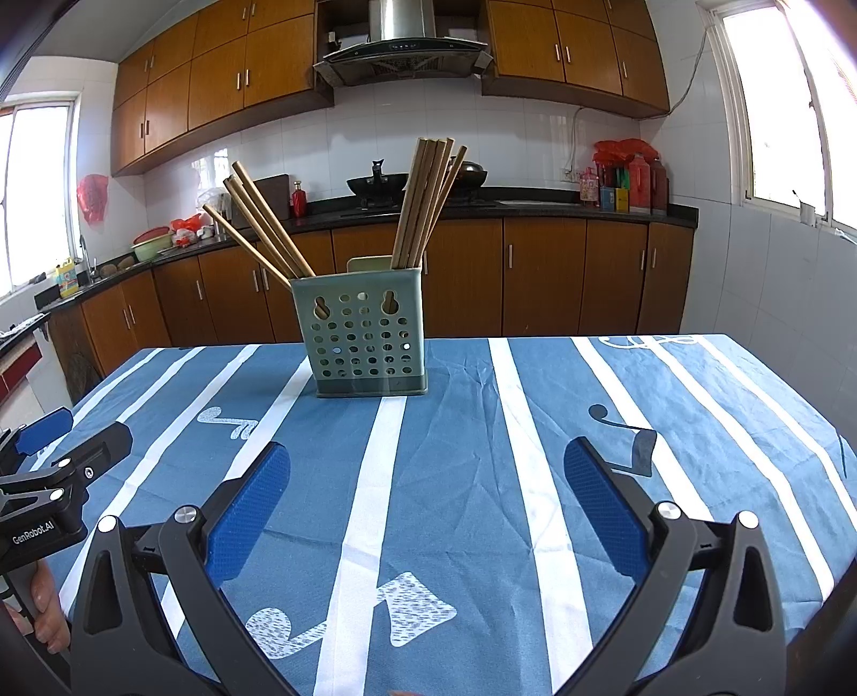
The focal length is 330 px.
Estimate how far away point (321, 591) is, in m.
0.165
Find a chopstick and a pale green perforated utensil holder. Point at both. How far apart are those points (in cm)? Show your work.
Chopstick: at (254, 194), depth ≈ 23.6 cm
Pale green perforated utensil holder: at (364, 349), depth ≈ 34.7 cm
Difference across the image ≈ 15.7 cm
Depth difference = 34.7 − 23.6 = 11.1 cm
Straight-line distance = √(difference across the image² + depth difference²) = √(15.7² + 11.1²) = 19.2 cm
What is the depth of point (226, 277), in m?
1.422
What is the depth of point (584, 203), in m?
1.757
